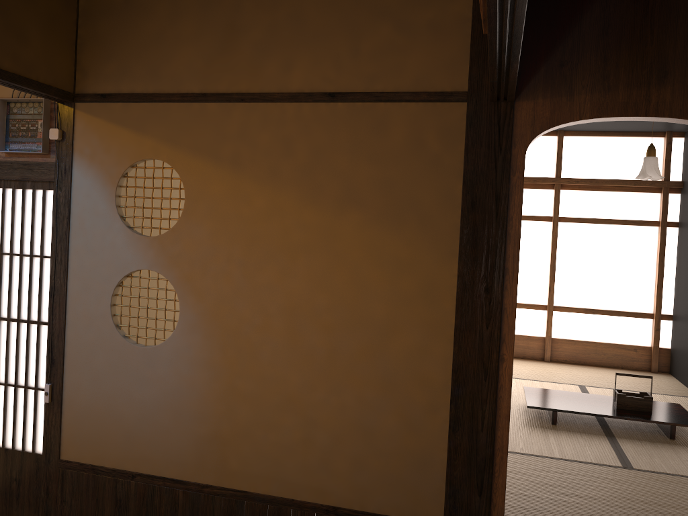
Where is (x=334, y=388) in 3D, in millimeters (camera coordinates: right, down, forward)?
(-45, 734, 2957)

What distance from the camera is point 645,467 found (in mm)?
3693

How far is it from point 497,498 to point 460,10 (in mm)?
2282

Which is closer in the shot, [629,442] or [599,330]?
[629,442]

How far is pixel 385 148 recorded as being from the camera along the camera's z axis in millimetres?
2882

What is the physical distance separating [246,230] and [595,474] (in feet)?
8.24

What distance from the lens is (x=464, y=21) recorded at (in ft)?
9.14

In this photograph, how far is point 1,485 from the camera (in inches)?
137

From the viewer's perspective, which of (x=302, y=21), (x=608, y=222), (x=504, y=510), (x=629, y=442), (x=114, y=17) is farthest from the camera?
(x=608, y=222)

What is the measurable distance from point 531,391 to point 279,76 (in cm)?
338

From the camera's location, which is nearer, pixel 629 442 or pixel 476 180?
pixel 476 180

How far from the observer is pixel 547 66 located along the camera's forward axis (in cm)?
270

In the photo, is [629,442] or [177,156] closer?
[177,156]

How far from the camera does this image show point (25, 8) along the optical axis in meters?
2.95

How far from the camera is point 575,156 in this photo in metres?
10.7

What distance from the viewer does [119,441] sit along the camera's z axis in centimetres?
326

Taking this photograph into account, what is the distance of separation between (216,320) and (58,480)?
1.34 m

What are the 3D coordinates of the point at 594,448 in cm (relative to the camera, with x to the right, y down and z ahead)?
(167, 139, 398)

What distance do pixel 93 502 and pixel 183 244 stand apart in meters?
1.53

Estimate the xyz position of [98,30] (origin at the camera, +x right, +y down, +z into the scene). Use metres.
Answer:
(-1.35, -1.15, 3.27)

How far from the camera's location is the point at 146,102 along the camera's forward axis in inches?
126

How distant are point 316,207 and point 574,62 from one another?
137cm

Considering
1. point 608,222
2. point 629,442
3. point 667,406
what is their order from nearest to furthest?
1. point 629,442
2. point 667,406
3. point 608,222
